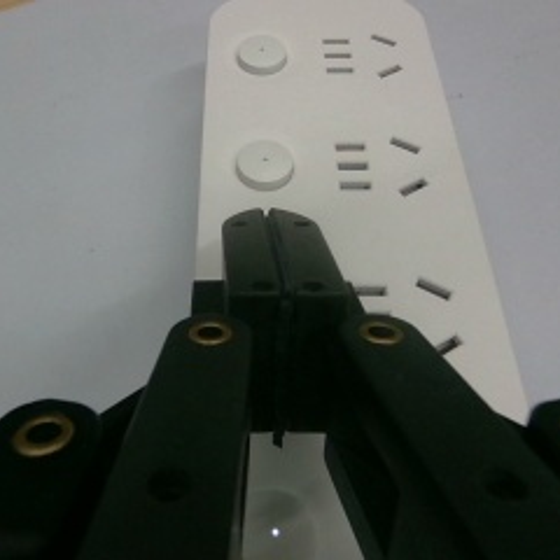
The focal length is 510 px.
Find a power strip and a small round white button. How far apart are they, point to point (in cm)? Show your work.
Power strip: at (332, 143), depth ≈ 13.9 cm
Small round white button: at (262, 162), depth ≈ 13.4 cm
Difference in the image plane ≈ 2.0 cm
Depth difference = 13.9 - 13.4 = 0.5 cm
Total distance = √(difference in the image plane² + depth difference²) = √(2.0² + 0.5²) = 2.1 cm
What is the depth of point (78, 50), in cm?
20.5
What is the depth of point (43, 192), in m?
0.168
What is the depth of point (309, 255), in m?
0.093
